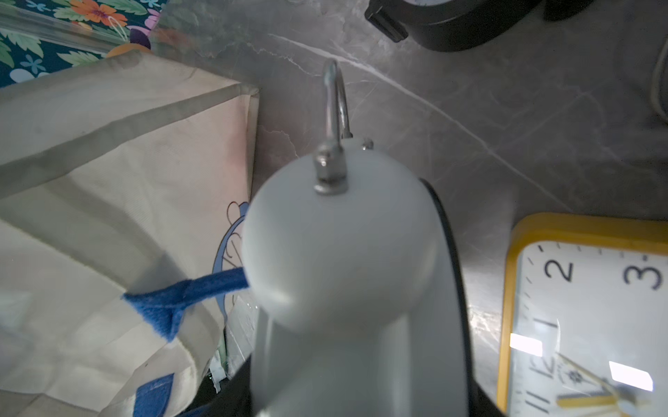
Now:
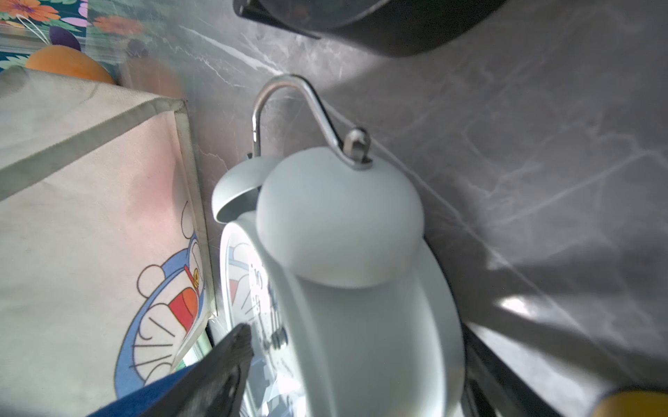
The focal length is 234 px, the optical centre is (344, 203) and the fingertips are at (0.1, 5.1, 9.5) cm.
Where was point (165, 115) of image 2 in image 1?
[243, 97]
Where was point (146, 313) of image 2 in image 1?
[230, 236]
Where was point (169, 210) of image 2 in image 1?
[244, 167]
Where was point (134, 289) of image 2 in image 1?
[225, 215]
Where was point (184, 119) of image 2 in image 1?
[256, 103]
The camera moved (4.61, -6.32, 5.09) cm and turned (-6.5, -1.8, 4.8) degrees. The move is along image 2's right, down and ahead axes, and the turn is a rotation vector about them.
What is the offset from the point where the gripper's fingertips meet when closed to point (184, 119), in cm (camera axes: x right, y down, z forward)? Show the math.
Match in image 1: (256, 103)
Lens distortion: small
Corrected for the turn = (256, 103) rotated by (6.5, 1.8, -4.8) degrees = (250, 79)
Parallax in x = 250 - 184 = 66 px
Pixels from centre = 250 - 344 = -94 px
Depth = (focal length * move right - pixels from centre * move ahead) / parallax = (234 * 4.61 - (-94) * 5.09) / 66 = (1078.74 - (-478.46)) / 66 = 1557.2 / 66 = 23.6 cm
Right of the camera: about -16.2 cm
Down from the camera: about -8.0 cm
Offset = (right, down, depth) - fingertips = (-16.2, -8.0, 23.6) - (0.1, 5.1, 9.5) = (-16.3, -13.1, 14.1) cm
Between the fingers? no
